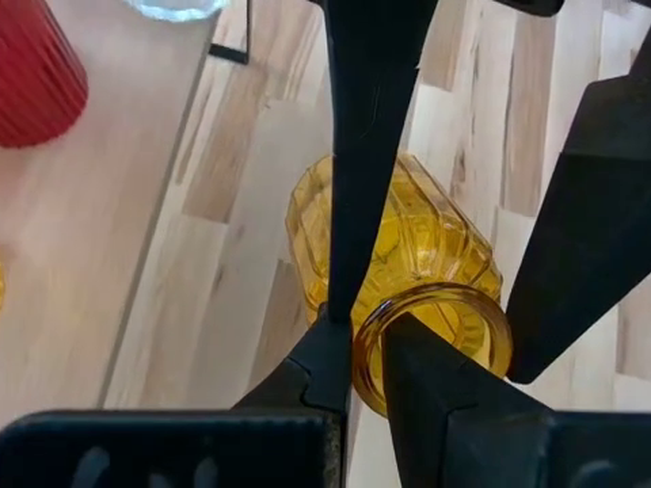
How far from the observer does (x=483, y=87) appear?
0.42 meters

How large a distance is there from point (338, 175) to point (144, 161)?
0.491ft

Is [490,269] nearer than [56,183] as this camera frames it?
Yes

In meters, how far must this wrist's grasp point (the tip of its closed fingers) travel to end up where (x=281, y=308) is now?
0.24

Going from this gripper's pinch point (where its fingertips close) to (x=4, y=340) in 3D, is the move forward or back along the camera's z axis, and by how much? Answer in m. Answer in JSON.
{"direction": "forward", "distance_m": 0.065}

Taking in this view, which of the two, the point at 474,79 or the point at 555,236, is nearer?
the point at 555,236

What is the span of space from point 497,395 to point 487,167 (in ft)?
1.22

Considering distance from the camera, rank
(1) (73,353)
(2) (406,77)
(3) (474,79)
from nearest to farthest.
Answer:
(2) (406,77)
(1) (73,353)
(3) (474,79)

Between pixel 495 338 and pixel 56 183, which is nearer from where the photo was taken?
pixel 495 338

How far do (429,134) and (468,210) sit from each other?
77 mm

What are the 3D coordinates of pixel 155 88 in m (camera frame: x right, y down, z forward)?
(-0.081, -0.074, 0.208)

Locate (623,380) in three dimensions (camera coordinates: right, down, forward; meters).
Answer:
(0.262, 0.120, 0.379)

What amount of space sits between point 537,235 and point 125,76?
7.66 inches

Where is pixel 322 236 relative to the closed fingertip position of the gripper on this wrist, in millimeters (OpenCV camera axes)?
(-12, -22, 8)

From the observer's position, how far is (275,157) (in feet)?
1.20

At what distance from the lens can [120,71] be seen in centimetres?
20.7

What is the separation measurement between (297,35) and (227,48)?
0.07 meters

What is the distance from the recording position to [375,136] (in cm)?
7.6

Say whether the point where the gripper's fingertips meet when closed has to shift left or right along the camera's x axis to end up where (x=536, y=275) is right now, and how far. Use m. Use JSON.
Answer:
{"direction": "right", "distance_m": 0.034}

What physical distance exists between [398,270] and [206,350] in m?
0.26

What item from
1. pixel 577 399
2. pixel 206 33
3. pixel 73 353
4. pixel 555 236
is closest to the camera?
pixel 555 236

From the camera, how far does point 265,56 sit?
1.263ft

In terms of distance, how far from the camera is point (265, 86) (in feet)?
1.24

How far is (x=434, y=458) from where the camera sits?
0.06 metres

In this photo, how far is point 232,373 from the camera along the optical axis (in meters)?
0.33

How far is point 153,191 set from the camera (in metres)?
0.20

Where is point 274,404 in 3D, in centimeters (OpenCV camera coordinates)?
(-0.7, 2.2, 6.0)
